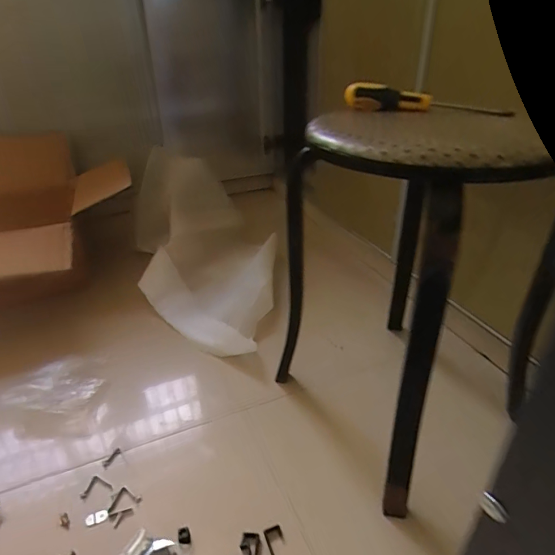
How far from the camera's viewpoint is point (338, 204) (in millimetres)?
1539

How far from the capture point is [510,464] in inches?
18.49

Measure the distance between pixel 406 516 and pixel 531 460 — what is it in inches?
6.98

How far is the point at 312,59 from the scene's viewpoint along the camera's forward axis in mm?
1309

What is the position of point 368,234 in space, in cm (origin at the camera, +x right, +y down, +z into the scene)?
(36.0, -17.0, 163.9)

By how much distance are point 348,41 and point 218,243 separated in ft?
2.389

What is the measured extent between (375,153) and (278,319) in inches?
21.99

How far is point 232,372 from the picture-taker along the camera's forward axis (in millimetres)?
791

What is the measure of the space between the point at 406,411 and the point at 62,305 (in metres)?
0.779

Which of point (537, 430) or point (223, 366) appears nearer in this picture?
point (537, 430)

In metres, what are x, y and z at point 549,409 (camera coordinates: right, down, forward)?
(0.303, 0.147, 0.463)

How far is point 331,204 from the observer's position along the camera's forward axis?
4.988ft

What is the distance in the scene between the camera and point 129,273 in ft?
3.404

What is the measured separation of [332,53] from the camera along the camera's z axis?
1.249m

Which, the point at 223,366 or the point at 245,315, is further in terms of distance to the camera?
the point at 245,315

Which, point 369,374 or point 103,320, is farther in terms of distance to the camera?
point 103,320

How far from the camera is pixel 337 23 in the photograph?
117.1cm

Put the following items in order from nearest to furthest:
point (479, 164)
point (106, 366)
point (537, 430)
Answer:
point (479, 164) → point (537, 430) → point (106, 366)

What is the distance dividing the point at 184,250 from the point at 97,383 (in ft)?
1.512

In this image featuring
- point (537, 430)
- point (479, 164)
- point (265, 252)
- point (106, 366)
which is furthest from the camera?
point (265, 252)

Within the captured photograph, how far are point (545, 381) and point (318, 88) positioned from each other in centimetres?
115.7

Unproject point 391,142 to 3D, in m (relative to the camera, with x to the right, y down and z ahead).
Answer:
(0.107, -0.126, 0.391)

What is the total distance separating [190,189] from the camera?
126.7 centimetres
